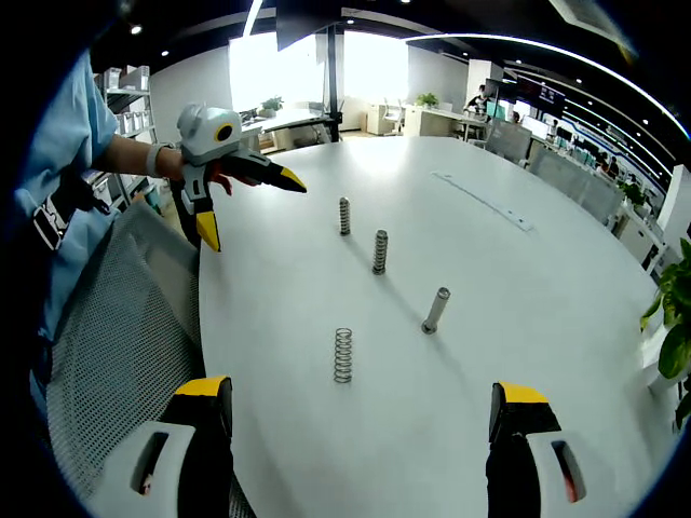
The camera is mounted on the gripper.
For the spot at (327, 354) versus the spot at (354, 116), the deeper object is the spot at (354, 116).
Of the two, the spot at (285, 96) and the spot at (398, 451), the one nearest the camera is the spot at (398, 451).
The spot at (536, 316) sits 23cm from the camera.
